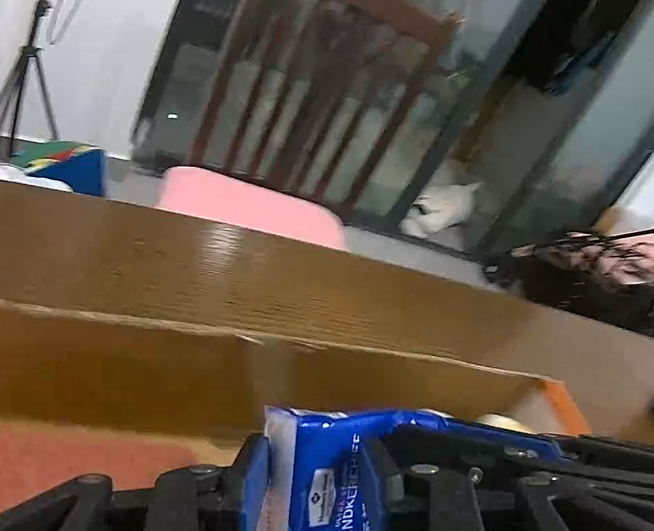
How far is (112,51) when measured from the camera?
1.396 m

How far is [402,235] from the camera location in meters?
2.264

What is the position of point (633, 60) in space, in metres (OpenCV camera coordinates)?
(1.390, -0.981, 1.894)

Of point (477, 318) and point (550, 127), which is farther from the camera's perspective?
point (550, 127)

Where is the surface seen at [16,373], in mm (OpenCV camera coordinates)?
(-124, 40, 173)

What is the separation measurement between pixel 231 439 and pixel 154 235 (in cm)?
16.1

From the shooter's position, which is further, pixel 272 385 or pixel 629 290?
pixel 629 290

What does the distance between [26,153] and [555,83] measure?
7.212 ft

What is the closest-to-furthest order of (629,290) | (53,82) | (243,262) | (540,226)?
(243,262), (53,82), (629,290), (540,226)

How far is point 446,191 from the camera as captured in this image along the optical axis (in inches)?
99.89

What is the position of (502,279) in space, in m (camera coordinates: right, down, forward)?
(0.835, 0.054, 2.331)

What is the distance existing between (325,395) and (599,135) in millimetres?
2433

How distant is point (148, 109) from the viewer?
1.622 metres

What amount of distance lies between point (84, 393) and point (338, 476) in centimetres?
11.7

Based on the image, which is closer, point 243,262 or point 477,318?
point 243,262

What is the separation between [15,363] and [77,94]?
1.569 meters

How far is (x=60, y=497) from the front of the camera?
8.1 centimetres

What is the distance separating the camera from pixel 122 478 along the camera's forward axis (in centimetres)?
16.1

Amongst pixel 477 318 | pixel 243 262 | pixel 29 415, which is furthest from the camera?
pixel 477 318

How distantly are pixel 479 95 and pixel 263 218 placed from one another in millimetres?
1344

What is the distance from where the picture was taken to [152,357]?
191mm

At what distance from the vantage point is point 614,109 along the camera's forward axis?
2.063 m

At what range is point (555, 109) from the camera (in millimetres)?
2155
